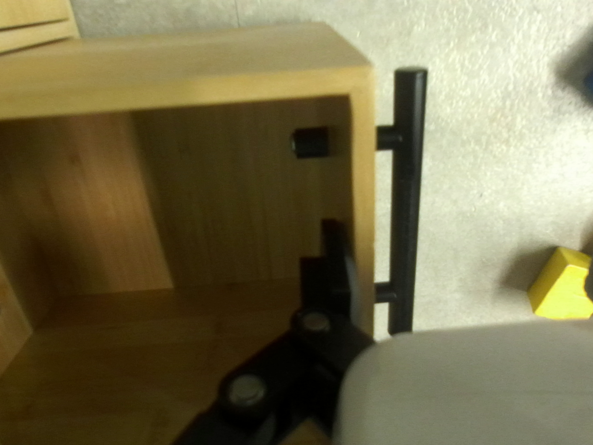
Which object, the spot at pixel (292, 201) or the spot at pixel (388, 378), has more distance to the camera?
spot at pixel (292, 201)
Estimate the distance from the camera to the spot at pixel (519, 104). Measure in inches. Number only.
10.0
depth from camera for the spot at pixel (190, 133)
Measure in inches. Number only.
9.8
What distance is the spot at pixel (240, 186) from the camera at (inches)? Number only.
10.4
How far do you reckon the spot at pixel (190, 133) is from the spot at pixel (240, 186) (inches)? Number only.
1.6
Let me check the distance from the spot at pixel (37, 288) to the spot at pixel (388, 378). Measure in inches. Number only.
10.2
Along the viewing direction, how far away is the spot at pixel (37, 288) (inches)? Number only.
10.6
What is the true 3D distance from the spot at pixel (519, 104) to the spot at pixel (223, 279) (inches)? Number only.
8.2
